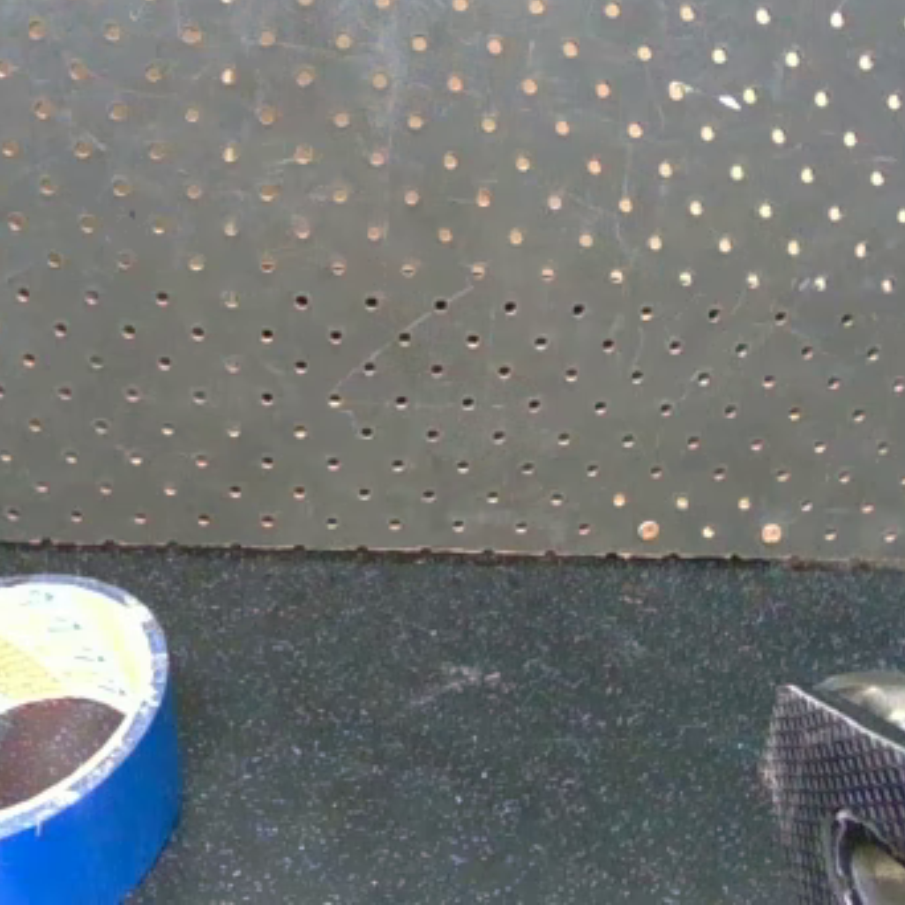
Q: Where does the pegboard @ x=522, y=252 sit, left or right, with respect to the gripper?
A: Right.
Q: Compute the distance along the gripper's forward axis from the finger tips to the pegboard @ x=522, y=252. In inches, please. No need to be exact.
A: 9 inches.
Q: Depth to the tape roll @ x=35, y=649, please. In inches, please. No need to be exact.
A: 11 inches.
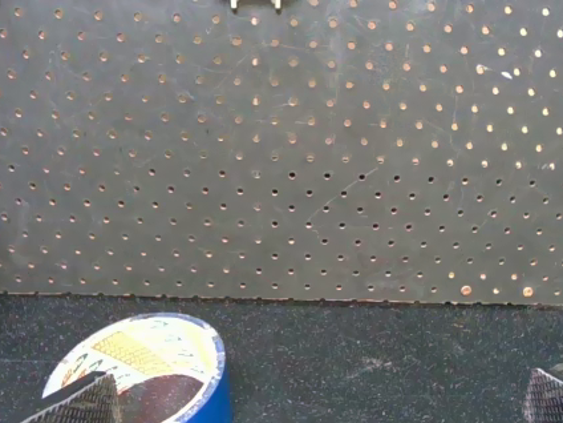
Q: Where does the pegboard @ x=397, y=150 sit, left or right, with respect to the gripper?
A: Right.
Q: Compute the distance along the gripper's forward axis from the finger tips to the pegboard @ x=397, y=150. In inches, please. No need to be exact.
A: 9 inches.
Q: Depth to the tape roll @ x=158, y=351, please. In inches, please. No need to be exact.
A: 11 inches.
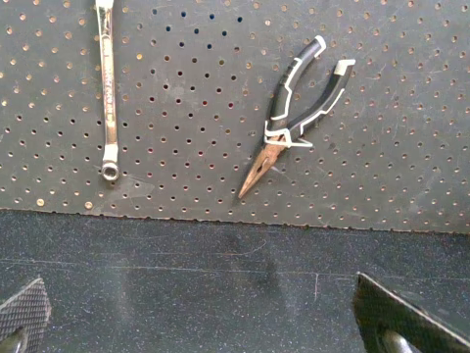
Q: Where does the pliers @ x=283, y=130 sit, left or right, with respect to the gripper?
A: Right.
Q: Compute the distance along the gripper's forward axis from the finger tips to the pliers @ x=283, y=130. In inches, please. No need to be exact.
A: 9 inches.
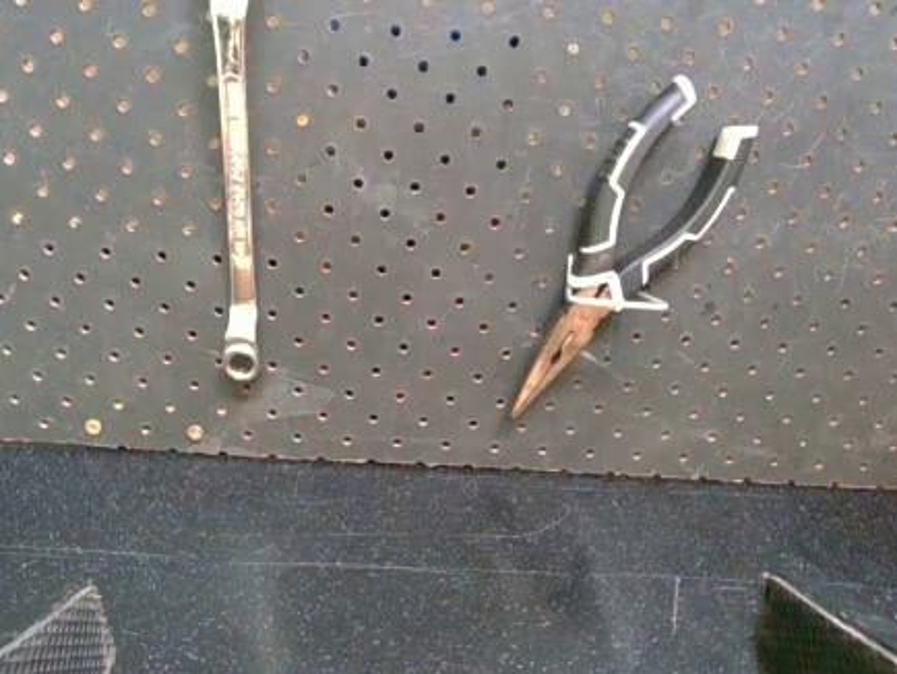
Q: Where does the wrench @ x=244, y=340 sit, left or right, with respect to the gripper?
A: Left.
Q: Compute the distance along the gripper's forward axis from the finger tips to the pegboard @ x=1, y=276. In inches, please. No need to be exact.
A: 9 inches.
